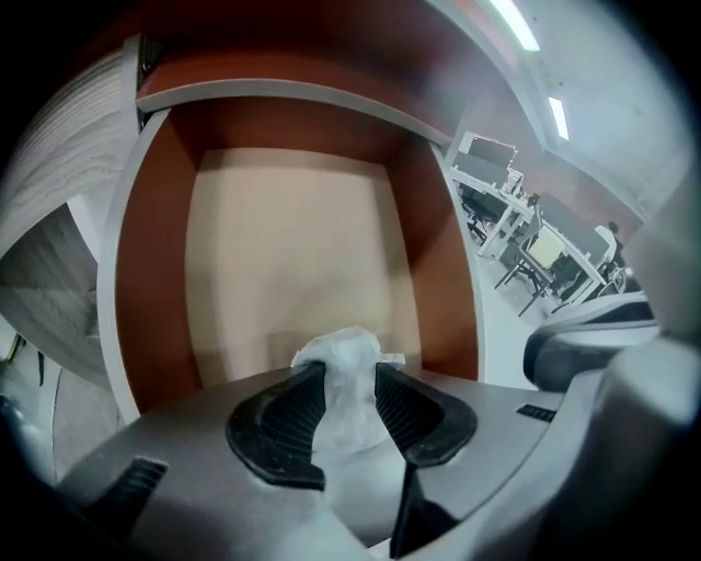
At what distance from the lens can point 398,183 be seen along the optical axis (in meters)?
0.155

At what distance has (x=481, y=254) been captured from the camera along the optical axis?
1677 millimetres

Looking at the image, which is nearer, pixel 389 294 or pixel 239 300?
pixel 239 300

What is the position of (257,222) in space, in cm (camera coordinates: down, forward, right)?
(-4.5, 11.7, -7.1)

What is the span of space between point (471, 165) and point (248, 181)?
98.68 inches

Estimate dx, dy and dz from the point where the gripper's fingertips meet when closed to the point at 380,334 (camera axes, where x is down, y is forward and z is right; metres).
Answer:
(-0.006, 0.027, 0.021)

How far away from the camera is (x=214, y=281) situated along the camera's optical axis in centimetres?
10.2

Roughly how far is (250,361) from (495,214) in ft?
9.261

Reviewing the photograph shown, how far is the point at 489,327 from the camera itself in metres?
1.117

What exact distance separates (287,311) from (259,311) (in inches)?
0.82

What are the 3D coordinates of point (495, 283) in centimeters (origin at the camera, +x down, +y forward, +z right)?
(3.7, 146.1, 164.0)

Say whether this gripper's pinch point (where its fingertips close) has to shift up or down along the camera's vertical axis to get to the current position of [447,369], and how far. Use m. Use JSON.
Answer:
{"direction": "down", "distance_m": 0.023}

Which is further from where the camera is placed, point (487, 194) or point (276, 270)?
point (487, 194)

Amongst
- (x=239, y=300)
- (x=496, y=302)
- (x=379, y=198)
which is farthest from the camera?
(x=496, y=302)

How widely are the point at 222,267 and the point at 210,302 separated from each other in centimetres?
2.7

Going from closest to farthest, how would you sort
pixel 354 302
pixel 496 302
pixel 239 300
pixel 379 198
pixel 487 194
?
pixel 239 300 < pixel 354 302 < pixel 379 198 < pixel 496 302 < pixel 487 194

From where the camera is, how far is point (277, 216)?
0.403ft

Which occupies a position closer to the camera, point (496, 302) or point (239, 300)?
point (239, 300)

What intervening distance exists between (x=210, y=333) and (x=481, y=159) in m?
2.566

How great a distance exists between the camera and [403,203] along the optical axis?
15.4 cm

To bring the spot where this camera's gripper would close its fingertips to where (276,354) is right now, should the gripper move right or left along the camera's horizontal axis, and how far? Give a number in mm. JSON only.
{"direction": "left", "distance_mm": 60}

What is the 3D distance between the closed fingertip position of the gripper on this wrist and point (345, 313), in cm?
3.5

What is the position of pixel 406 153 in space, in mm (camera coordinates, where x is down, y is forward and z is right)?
(-126, 135, 59)

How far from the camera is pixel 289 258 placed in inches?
4.82

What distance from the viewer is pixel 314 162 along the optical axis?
13.8 centimetres

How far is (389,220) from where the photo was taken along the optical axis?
0.514 feet

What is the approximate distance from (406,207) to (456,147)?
7.3 cm
